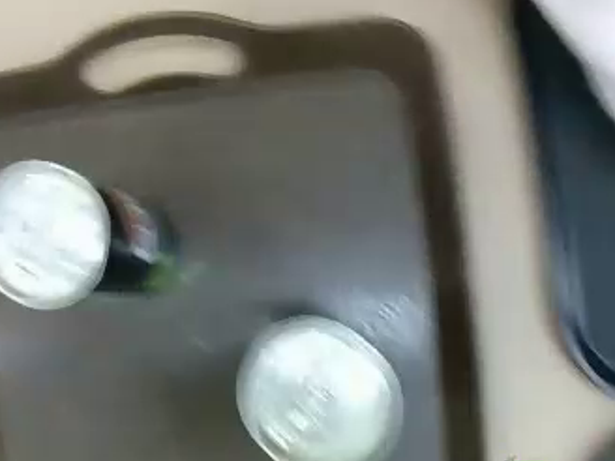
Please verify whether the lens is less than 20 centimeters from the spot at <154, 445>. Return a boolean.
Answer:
False
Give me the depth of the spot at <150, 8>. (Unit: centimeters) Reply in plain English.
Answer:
Close to 36.3 centimeters.
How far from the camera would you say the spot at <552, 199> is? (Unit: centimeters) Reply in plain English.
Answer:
About 35.0 centimeters.
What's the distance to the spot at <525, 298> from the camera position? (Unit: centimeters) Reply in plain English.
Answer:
That's 34.8 centimeters.
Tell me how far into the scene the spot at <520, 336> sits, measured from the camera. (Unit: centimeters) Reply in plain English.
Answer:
Maybe 34.6 centimeters.
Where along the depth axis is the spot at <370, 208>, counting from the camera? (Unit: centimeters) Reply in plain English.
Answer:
Close to 35.0 centimeters.
